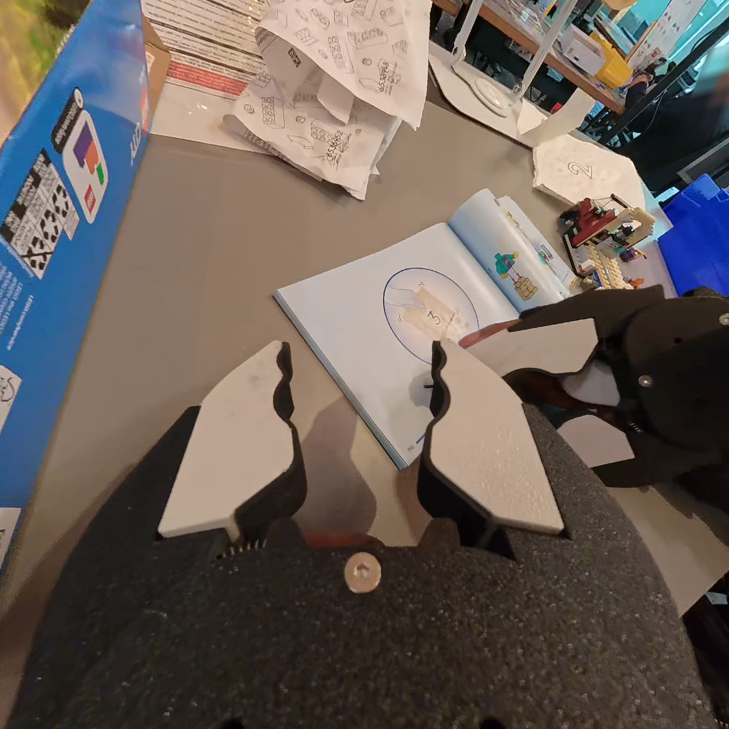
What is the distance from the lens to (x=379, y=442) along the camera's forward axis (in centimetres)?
17.6

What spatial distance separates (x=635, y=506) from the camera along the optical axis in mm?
253

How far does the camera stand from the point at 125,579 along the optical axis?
0.171 feet

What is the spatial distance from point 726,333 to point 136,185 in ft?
1.009

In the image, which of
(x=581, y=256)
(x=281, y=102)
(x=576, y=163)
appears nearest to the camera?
(x=281, y=102)

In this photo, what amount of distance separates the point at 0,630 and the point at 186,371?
9.8cm

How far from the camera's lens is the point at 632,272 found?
1.545ft

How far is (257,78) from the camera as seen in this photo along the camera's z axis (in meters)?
0.229

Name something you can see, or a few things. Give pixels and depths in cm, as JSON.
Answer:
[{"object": "brick model", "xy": [604, 237], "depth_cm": 37.7}, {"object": "open instruction booklet", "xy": [355, 316], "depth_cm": 20.1}, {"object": "grey table", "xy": [197, 256], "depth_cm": 17.1}, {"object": "white numbered bag", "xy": [579, 169], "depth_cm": 48.2}, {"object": "large blue box", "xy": [58, 237], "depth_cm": 10.0}]

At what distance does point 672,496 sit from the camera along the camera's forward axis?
0.282m

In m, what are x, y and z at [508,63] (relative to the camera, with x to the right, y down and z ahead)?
(0.721, -1.512, 1.535)

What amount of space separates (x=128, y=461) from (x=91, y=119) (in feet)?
0.425

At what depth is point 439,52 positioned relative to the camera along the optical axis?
1.530ft

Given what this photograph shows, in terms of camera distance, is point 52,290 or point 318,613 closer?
point 318,613

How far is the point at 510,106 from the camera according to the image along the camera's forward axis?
1.672 feet

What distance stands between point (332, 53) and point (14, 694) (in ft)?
1.180

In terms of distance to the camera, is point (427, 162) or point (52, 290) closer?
point (52, 290)

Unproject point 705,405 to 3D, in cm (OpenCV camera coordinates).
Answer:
(15.8, 1.9, 14.1)
